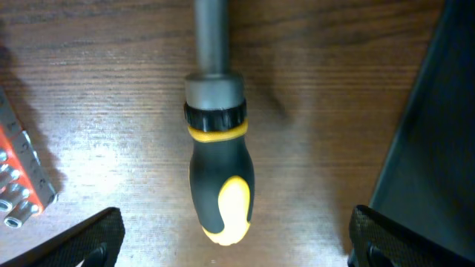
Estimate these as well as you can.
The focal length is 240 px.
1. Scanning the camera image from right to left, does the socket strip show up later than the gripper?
yes
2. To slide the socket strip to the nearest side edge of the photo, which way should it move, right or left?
left
